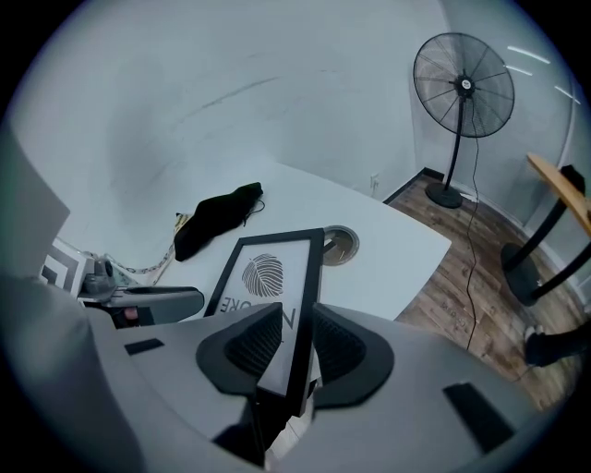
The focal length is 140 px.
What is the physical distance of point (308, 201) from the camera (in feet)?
0.91

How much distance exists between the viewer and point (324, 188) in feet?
0.95

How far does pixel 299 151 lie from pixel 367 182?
1.922 ft

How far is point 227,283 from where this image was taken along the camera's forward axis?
192 millimetres

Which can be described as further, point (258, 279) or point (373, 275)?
point (258, 279)

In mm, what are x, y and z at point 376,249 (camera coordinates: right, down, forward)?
(104, 20, 164)

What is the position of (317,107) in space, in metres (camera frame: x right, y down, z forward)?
(0.095, -0.555, 0.478)

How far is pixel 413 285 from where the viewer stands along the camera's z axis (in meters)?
0.12

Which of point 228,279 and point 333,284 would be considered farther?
point 228,279

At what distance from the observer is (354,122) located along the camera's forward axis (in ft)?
1.93

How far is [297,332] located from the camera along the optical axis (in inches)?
4.95

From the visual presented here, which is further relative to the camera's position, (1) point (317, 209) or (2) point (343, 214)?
(1) point (317, 209)

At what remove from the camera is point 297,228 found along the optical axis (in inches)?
9.35

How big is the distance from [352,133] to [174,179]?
2.809 feet

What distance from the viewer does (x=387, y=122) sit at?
665 mm

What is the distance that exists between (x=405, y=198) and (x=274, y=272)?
5.043 feet

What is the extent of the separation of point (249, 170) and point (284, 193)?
0.29 meters
